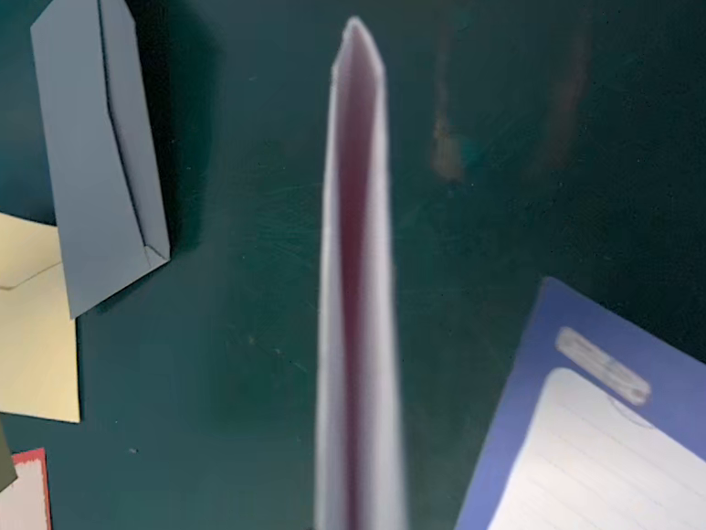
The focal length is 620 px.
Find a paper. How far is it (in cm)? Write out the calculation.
Location: (7, 255)
Edge pixels: (0, 213), (39, 416)
Size in the image = √((39 - 0)² + (416 - 213)²) = 207 px
Actual size ≈ 15.2 cm
Depth = focal length × actual size / size in the image = 620 × 15.2 / 207 = 45.5 cm
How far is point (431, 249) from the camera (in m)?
0.235
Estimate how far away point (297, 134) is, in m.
0.285
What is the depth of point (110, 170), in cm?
39.2
